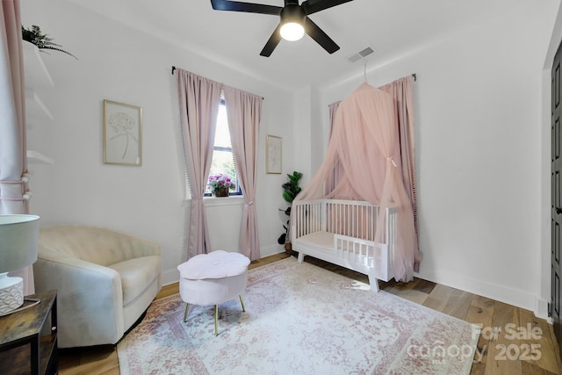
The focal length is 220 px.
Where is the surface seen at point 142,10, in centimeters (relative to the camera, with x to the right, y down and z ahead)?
(-137, -176, 215)

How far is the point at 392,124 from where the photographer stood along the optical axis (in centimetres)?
262

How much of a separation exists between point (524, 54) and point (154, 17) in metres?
3.66

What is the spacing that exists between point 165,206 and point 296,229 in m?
1.78

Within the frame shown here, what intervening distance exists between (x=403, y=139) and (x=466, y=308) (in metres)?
1.90

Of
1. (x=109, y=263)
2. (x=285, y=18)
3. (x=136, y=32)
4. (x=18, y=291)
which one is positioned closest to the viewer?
(x=18, y=291)

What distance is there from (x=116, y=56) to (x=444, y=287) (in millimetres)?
4407

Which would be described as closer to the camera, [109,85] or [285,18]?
[285,18]

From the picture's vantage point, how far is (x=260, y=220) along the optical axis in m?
3.52

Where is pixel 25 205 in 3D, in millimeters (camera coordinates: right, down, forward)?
(-1476, 107, 1257)

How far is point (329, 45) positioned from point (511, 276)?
2.86m

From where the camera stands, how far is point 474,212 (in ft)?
7.77

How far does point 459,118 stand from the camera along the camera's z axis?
2.44m

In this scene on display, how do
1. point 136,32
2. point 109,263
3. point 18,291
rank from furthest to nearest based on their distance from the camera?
point 136,32, point 109,263, point 18,291

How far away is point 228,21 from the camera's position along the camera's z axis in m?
2.28

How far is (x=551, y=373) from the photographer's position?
1356 mm

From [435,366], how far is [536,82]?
2.61 meters

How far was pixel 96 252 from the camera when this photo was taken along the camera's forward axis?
1968 mm

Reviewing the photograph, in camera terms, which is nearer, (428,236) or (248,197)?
(428,236)

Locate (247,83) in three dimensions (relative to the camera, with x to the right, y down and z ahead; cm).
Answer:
(-52, -160, 335)

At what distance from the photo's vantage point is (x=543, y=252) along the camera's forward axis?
192 cm

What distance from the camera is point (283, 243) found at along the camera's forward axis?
3.77 m

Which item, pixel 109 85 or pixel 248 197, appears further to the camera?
pixel 248 197
